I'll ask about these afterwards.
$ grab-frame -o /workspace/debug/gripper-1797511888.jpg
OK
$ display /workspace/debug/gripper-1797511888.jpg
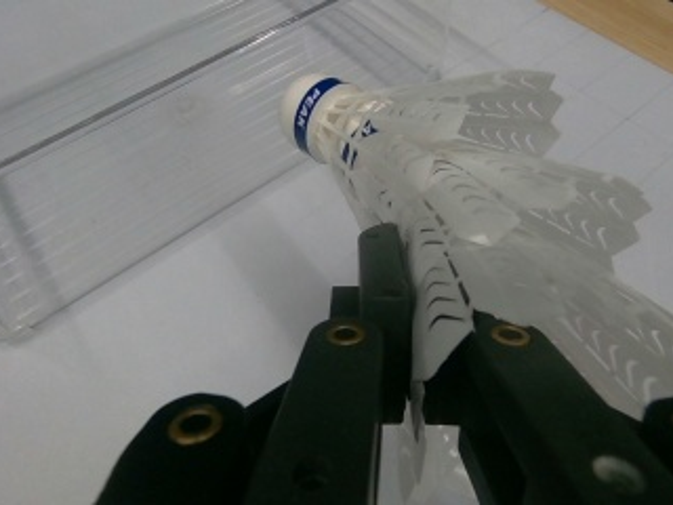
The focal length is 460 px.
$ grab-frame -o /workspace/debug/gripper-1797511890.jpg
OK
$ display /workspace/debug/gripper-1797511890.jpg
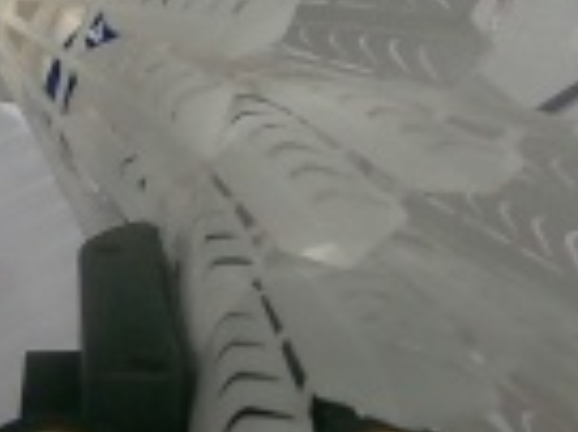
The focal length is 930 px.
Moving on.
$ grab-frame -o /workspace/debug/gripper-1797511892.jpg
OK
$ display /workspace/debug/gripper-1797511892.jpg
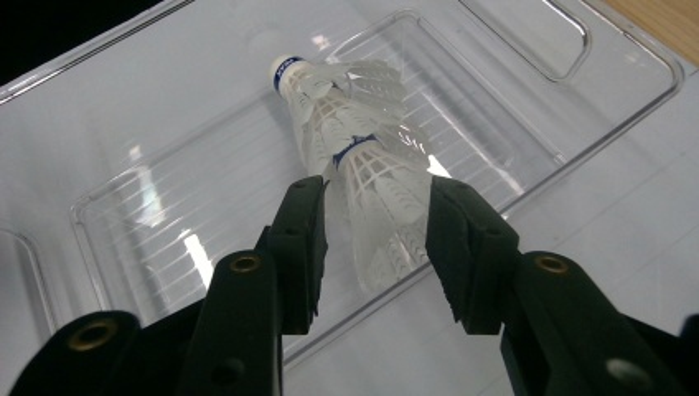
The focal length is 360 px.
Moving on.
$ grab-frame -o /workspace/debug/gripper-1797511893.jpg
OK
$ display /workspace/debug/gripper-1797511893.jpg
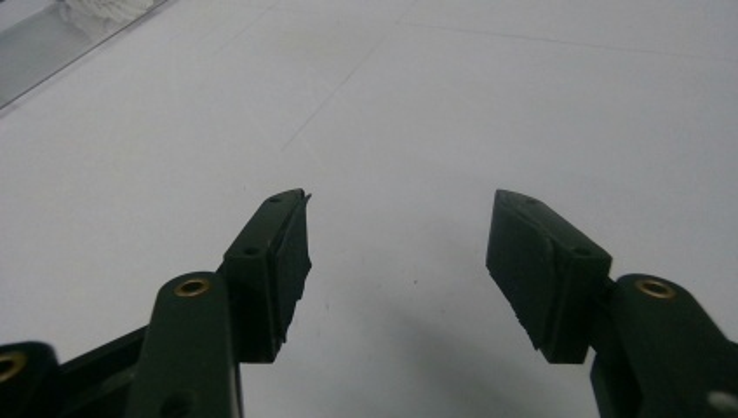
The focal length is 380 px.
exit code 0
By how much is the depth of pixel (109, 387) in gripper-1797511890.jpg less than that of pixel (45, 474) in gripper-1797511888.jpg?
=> 9.3 centimetres
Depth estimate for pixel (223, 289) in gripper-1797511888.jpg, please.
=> 20.2 centimetres
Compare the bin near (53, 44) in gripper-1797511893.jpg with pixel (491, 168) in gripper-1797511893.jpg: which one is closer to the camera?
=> pixel (491, 168) in gripper-1797511893.jpg
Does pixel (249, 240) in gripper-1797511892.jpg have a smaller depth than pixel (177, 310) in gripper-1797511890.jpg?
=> no
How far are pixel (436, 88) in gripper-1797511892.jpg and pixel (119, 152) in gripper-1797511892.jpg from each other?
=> 20.6 centimetres
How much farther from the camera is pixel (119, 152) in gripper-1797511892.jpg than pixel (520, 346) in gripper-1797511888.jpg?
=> 16.1 centimetres
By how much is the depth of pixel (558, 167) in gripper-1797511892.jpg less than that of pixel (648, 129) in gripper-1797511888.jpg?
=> 3.5 centimetres
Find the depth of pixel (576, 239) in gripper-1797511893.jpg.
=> 7.4 centimetres
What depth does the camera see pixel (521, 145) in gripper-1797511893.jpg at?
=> 17.8 centimetres
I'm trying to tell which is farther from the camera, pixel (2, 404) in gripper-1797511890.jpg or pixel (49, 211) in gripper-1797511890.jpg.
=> pixel (49, 211) in gripper-1797511890.jpg
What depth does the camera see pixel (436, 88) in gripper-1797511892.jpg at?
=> 22.1 centimetres
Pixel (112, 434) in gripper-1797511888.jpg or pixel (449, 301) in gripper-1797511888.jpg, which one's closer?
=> pixel (449, 301) in gripper-1797511888.jpg
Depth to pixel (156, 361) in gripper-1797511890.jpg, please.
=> 8.0 centimetres
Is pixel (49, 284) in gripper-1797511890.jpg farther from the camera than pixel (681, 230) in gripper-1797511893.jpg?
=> yes
